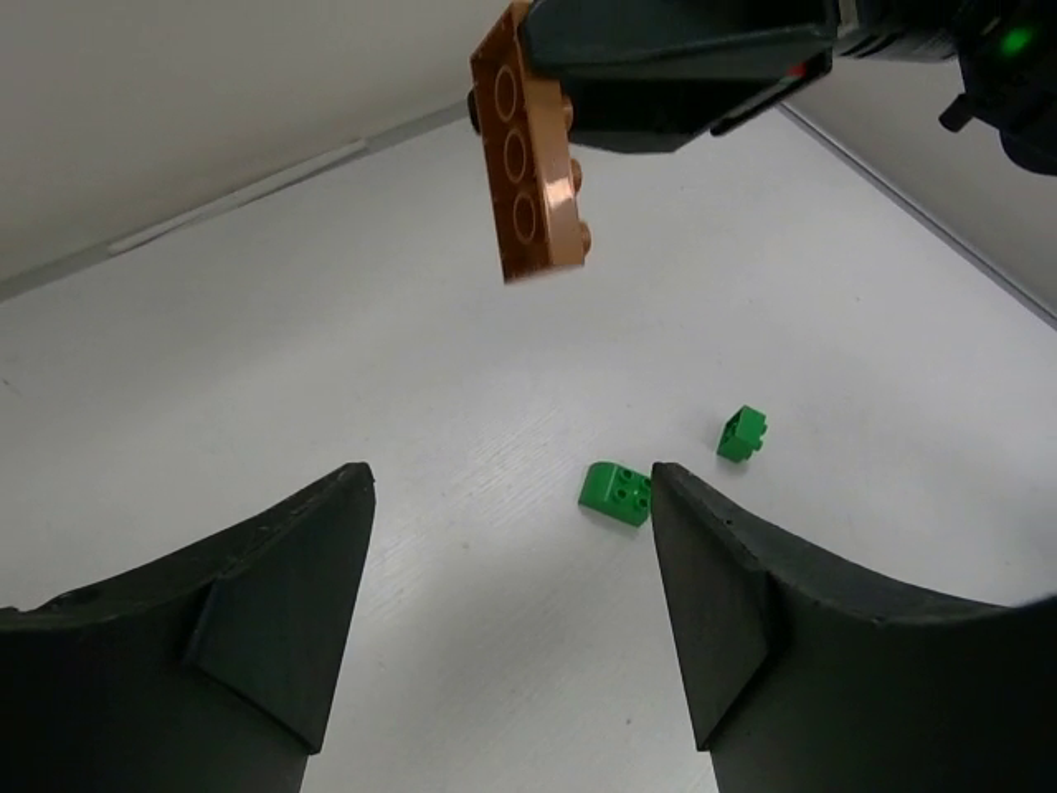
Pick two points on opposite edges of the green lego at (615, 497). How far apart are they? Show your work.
Real size ≈ 3.6 cm
Edges: (608, 516), (628, 469)
Apparent size = √((628 − 608)² + (516 − 469)²) = 51 px
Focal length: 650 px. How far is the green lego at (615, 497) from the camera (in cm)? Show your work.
Depth = focal length × real size / apparent size = 650 × 3.6 / 51 = 45.9 cm
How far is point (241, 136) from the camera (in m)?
0.52
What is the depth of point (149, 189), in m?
0.50
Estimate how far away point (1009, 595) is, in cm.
50.5
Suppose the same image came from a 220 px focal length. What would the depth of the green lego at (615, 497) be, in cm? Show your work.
Depth = focal length × real size / apparent size = 220 × 3.6 / 51 = 15.5 cm
